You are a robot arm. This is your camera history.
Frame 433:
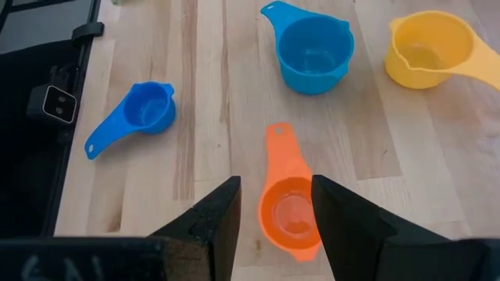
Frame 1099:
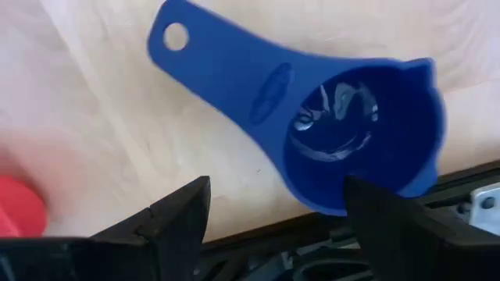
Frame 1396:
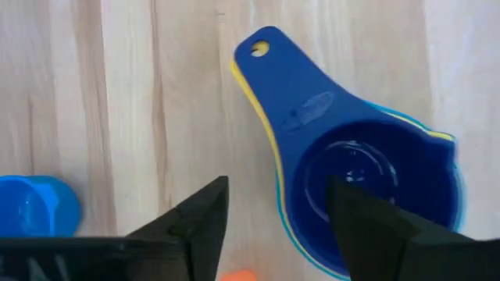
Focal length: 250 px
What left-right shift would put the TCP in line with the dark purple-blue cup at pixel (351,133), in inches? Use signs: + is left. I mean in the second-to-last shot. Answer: -2.1
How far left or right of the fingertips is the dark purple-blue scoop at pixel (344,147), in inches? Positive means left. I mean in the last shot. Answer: -1.7
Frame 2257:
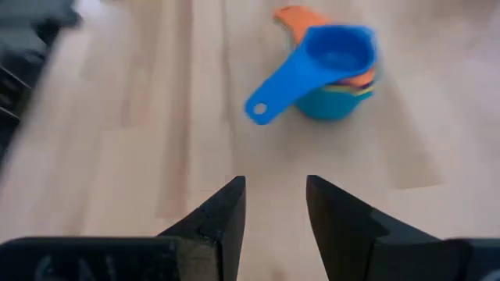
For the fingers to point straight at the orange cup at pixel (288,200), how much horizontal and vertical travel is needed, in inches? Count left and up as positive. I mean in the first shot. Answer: (-1.1, -3.8)
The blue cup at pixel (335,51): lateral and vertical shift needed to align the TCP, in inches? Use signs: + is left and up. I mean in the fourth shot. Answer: (-2.9, 2.0)
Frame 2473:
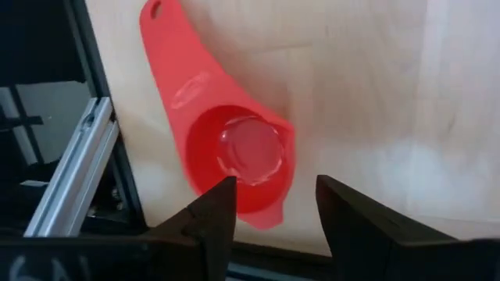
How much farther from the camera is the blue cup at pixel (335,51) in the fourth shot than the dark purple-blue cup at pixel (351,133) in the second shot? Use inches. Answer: 3.6
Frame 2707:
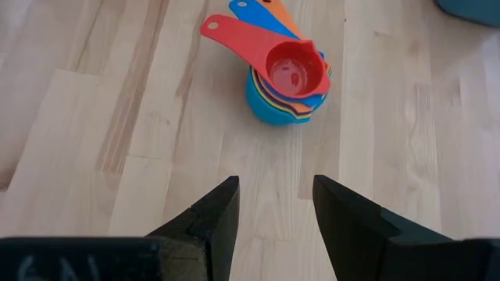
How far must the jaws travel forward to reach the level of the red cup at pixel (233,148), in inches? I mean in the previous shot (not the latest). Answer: 1.5
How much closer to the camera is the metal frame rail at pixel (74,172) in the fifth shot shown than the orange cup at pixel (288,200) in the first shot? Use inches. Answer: 4.3
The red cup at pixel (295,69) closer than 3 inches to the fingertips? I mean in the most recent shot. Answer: no
